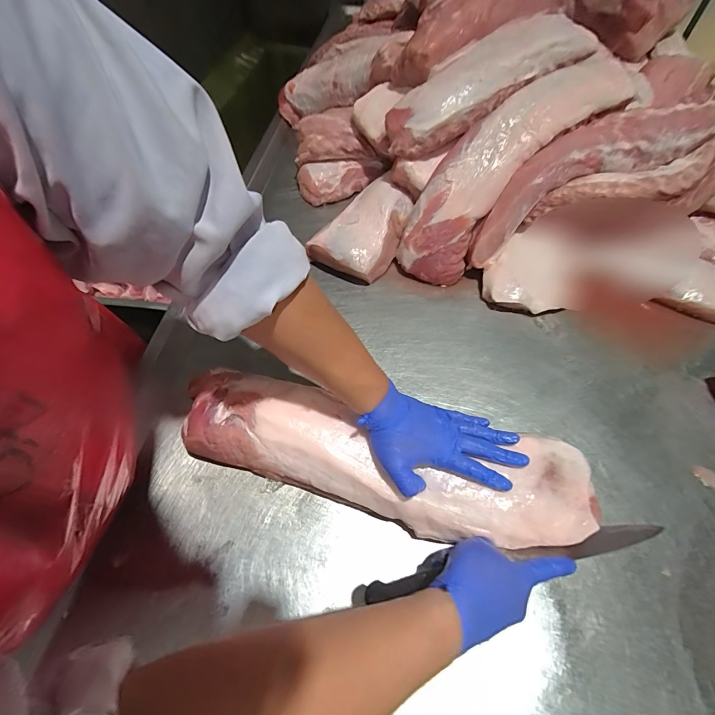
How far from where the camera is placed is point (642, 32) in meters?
0.766

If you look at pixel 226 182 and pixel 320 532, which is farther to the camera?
pixel 320 532

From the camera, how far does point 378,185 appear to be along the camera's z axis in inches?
26.60

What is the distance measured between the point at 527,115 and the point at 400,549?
688 mm

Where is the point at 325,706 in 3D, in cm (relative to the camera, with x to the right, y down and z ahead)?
(-1.9, 21.0, 21.6)

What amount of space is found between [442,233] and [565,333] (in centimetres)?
26.5

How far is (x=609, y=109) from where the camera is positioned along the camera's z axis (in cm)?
60.6

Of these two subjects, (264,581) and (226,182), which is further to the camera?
(264,581)

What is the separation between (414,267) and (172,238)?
0.463m

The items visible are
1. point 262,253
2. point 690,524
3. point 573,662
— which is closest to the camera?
point 262,253

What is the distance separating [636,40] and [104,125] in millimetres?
1096

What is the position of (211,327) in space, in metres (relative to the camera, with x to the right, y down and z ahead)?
(-0.122, -0.025, 0.300)

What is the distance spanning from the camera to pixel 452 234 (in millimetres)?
610

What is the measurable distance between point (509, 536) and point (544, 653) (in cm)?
11.5

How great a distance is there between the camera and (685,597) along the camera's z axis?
39.8 cm

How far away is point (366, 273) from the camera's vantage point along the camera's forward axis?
2.046 ft

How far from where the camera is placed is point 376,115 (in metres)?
0.685

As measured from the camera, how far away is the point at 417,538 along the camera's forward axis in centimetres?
42.4

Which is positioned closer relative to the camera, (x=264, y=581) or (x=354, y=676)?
(x=354, y=676)

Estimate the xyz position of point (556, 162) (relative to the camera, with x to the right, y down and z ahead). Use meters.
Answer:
(0.316, -0.309, 0.571)

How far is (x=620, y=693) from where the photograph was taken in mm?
348

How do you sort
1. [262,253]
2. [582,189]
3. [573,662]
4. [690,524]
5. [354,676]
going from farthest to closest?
[582,189] > [690,524] > [573,662] > [262,253] > [354,676]

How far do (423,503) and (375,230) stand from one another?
17.89 inches
